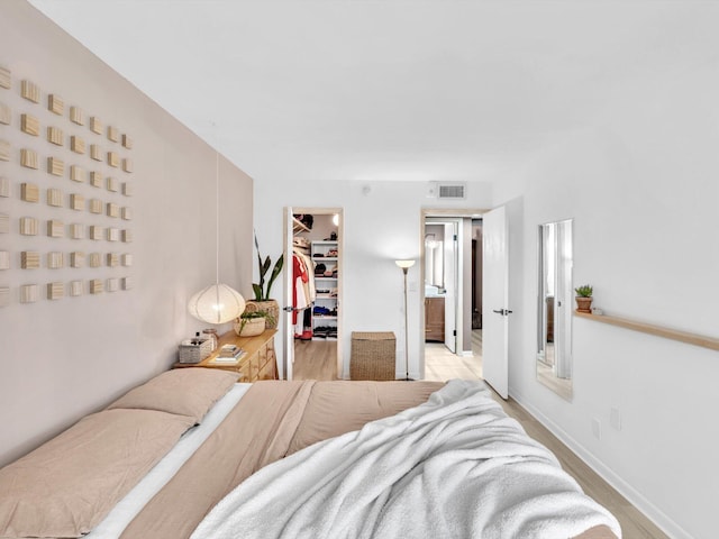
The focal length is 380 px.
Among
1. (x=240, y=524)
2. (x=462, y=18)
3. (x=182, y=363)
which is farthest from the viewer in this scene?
(x=182, y=363)

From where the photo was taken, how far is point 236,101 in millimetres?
2357

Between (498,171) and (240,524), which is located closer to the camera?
(240,524)

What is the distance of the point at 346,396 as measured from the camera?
225 cm

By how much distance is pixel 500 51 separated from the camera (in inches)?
70.0

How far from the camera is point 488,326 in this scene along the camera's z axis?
173 inches

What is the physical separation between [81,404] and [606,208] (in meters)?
3.23

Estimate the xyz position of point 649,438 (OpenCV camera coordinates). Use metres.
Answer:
(1.68, 0.98, 2.17)

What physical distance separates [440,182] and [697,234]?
2848 millimetres

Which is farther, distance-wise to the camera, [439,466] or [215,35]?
[215,35]

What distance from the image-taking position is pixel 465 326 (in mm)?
5844

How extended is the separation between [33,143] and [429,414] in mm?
1969

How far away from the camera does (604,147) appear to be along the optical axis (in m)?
2.58

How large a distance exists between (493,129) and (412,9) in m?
1.55

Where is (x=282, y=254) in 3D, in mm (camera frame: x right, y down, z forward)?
(-913, -180, 4469)

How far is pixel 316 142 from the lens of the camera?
3.11 meters

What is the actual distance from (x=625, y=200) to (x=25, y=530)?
10.3 ft

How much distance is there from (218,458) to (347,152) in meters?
2.64

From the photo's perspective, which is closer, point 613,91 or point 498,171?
point 613,91

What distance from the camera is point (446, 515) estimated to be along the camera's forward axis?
3.72 feet

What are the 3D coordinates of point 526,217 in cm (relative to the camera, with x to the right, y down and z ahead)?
(168, -52, 378)

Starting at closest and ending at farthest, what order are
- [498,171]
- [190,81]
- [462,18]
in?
[462,18] → [190,81] → [498,171]

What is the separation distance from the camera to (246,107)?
244cm
